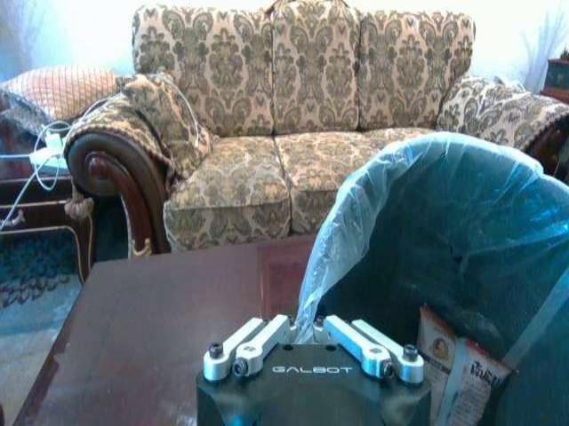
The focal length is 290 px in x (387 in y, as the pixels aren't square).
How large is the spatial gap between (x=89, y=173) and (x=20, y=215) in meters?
0.38

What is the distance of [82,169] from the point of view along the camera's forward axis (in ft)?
3.45

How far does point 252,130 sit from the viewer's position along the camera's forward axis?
1.64 metres

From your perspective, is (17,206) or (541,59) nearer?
(17,206)

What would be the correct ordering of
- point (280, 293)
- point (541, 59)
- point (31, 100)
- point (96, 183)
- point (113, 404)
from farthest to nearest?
point (541, 59), point (31, 100), point (96, 183), point (280, 293), point (113, 404)

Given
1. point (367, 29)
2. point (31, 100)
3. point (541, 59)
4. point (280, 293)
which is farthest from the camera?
point (541, 59)

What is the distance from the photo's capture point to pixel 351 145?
1500 mm

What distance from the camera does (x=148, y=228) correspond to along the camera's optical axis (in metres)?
1.17

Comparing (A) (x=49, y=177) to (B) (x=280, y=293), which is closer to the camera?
(B) (x=280, y=293)

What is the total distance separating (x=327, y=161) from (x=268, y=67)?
0.58 meters

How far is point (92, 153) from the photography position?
1.04 meters

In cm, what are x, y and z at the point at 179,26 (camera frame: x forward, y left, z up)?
(147.6, 56.7, 73.2)

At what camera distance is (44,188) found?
110.6 cm

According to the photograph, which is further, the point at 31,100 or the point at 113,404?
the point at 31,100

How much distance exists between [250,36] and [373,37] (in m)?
0.71

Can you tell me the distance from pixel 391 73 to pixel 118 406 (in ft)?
5.74

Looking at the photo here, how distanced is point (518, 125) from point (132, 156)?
5.646 ft

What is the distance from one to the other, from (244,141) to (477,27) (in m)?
1.80

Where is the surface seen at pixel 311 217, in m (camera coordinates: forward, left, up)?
(1.233, -0.096, -0.008)

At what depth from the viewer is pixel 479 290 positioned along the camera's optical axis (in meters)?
0.28

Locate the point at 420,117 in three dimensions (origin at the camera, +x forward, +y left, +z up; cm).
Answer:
(179.4, -82.3, 45.9)

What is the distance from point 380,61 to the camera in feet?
5.54

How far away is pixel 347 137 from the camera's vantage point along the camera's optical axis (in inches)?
64.13
